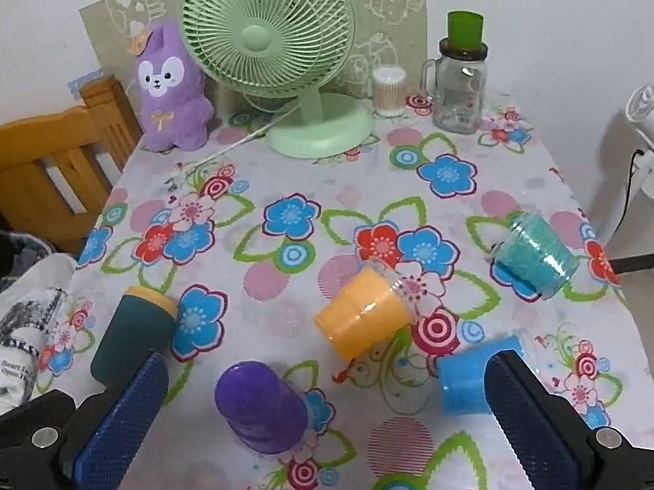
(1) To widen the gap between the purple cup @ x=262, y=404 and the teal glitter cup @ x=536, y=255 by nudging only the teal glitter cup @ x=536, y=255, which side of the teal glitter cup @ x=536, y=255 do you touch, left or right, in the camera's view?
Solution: left
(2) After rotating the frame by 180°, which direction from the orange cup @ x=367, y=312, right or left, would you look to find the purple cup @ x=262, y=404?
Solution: right
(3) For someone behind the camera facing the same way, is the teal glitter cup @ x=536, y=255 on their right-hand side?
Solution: yes
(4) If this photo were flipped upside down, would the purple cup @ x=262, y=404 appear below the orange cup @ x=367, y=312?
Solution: no
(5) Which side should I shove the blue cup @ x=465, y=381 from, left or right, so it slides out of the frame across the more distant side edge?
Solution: right
